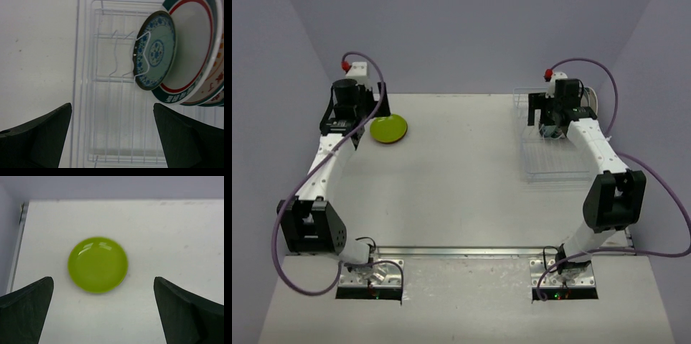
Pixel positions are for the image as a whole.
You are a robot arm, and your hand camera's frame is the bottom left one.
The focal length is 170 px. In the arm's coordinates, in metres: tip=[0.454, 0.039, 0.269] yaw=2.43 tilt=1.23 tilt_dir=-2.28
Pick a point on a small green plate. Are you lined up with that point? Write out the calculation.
Small green plate: pixel (98, 264)
Going straight down, the gripper lands at: (109, 307)
Error right in the picture ≈ -0.028 m
Error up in the picture ≈ 0.106 m
Picture right, in the arm's axes = (cos(yaw), sin(yaw)) = (cos(2.43), sin(2.43)) = (-0.757, 0.653)
Picture up, in the arm's axes = (-sin(yaw), cos(yaw)) = (-0.653, -0.757)
Move = error right × picture right + error up × picture up = -0.028 × (-0.757, 0.653) + 0.106 × (-0.653, -0.757) = (-0.048, -0.099) m
Goal = tip + move = (0.454, 0.039) + (-0.048, -0.099) = (0.406, -0.060) m
Distance to move = √((-0.048)² + (-0.099)²) = 0.110 m
Lined up (within 0.02 m)? 0.110 ≥ 0.02, so no
